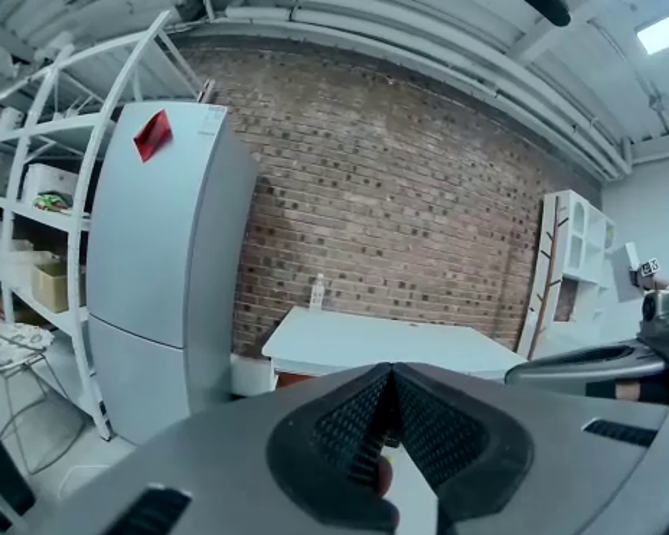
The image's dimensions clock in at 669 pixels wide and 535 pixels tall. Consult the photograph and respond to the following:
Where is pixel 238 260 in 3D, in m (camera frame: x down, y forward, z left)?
(-0.036, 1.202, 0.529)

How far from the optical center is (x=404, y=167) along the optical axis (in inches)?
48.73

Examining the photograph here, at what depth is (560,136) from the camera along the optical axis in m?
1.058

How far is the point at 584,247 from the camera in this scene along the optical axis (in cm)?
99.1

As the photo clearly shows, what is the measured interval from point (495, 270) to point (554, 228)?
52.0 centimetres

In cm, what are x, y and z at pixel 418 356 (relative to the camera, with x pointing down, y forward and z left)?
(38.1, 82.7, -33.7)

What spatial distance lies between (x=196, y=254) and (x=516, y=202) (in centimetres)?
201.4

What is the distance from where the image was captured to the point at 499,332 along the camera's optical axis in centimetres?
136.0

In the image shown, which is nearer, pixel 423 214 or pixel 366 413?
pixel 366 413

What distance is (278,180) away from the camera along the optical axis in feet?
4.046

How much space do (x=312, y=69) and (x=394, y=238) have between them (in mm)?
1268

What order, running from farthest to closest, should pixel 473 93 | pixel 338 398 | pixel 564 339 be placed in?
pixel 473 93, pixel 564 339, pixel 338 398

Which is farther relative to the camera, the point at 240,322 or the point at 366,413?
the point at 240,322

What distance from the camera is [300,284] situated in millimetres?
1289

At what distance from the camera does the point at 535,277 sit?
1268 mm

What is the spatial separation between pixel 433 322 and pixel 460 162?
1.141 m

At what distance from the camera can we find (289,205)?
4.092 feet

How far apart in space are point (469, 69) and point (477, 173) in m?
0.750

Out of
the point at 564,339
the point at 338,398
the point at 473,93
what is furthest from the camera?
the point at 473,93

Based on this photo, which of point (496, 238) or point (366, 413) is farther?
point (496, 238)

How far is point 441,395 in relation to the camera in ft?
0.208

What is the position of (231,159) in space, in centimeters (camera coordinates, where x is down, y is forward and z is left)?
(-41.9, 80.9, 42.6)

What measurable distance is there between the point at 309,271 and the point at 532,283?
69.57 inches
